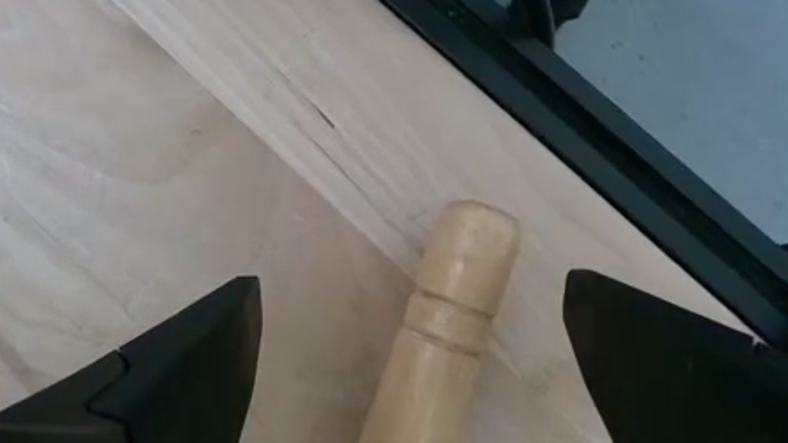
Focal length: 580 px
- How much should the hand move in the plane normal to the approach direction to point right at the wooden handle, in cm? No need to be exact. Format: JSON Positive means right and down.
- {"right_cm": 0, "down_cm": 1}
